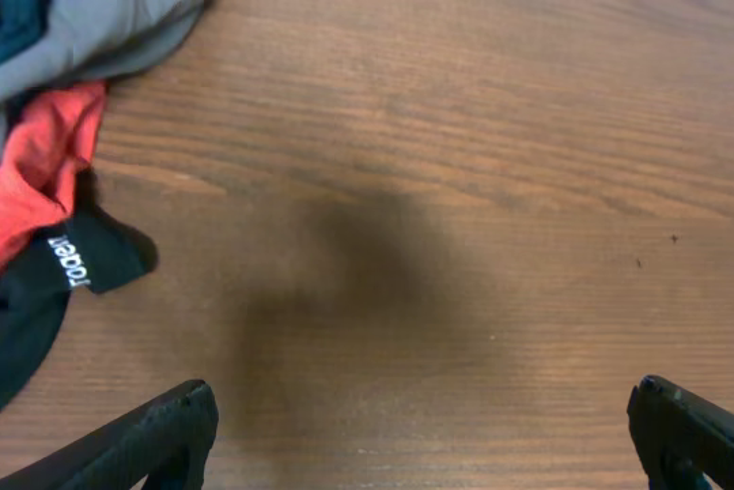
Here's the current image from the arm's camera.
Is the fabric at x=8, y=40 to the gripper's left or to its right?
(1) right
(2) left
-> 2
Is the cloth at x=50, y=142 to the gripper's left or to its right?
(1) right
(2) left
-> 2
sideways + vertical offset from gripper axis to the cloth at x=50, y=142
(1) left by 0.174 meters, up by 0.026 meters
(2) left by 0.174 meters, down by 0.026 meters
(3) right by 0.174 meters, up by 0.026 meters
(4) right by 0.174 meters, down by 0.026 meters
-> 1
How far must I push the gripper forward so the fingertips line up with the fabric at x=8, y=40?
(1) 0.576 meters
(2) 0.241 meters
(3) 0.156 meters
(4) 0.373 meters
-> 3
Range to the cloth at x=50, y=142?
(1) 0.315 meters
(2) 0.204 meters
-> 2
